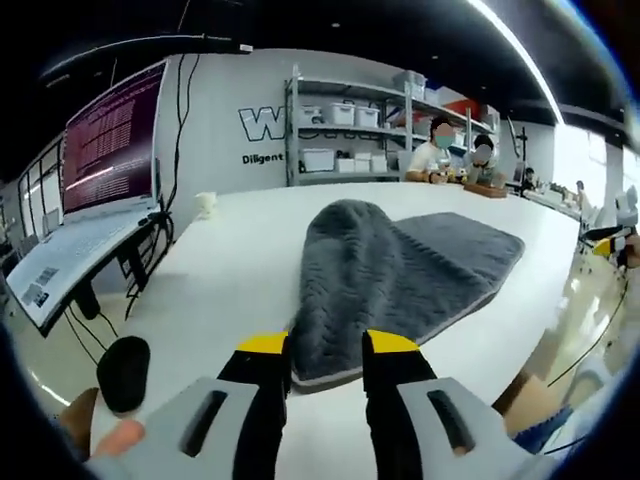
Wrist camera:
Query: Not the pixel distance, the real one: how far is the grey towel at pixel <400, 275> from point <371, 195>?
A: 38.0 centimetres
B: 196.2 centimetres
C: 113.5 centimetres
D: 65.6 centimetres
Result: D
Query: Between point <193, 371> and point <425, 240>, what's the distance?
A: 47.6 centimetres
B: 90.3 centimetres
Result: A
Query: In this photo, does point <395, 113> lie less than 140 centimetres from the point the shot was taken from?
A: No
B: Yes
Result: A
